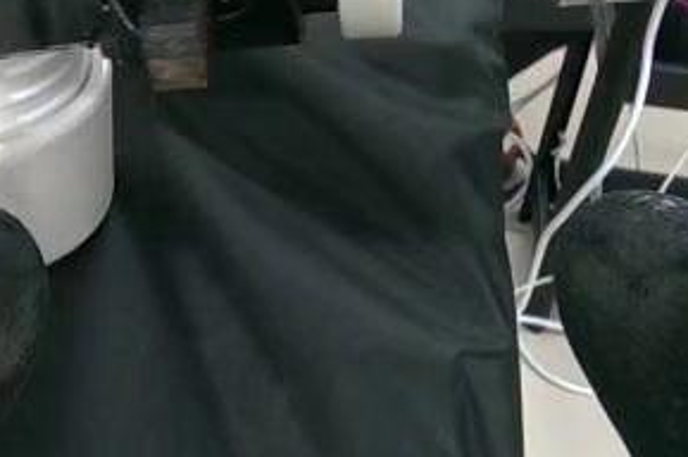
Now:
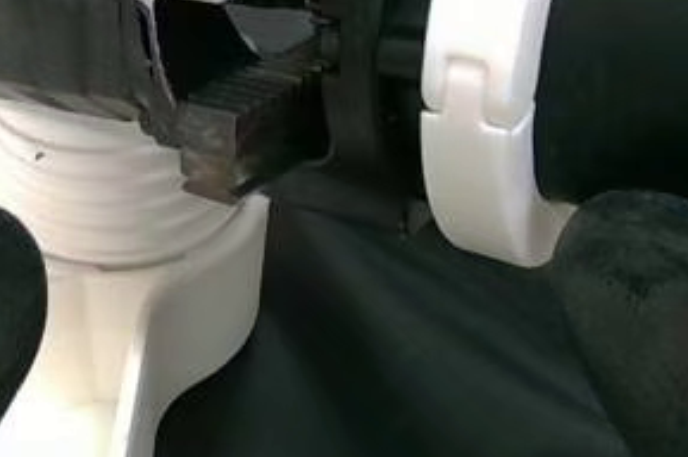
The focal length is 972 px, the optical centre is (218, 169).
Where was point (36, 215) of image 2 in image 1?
out of view
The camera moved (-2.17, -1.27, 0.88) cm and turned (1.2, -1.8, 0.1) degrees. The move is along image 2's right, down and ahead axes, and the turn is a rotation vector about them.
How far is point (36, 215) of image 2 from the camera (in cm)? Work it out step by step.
Same point in image 1: out of view, so can't triangulate
Depth by eye ≈ 15.5 cm
